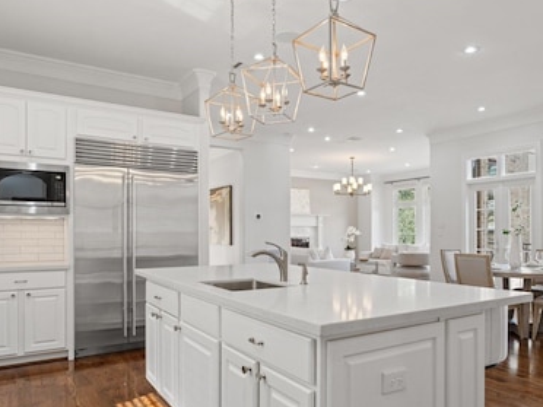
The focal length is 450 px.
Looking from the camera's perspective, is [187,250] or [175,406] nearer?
[175,406]

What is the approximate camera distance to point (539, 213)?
6.33 meters

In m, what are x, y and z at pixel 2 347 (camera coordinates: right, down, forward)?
(-2.27, 1.23, 3.88)

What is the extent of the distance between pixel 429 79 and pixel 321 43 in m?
1.64

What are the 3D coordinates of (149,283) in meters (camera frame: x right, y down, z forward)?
(-0.86, 0.57, 3.22)

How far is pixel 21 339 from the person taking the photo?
3.96 m

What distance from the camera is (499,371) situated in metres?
3.62

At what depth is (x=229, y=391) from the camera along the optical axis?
1974 mm

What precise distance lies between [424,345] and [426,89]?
4.68m

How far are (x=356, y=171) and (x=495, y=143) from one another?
247 inches

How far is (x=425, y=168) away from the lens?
478 inches

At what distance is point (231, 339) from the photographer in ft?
6.49

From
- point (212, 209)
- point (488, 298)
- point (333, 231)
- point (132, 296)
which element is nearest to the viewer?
point (488, 298)

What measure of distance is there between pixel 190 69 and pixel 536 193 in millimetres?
5104

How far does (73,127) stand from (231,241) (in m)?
4.15

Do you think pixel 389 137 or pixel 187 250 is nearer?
pixel 187 250

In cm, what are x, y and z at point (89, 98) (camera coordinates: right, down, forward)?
(-194, -111, 507)

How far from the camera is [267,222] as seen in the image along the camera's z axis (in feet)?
26.6

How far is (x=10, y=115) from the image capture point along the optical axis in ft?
13.6

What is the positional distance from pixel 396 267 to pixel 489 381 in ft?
18.8

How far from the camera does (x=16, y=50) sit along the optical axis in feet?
15.1

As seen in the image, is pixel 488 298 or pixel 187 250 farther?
pixel 187 250

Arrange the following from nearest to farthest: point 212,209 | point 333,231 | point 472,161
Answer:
point 472,161 < point 212,209 < point 333,231
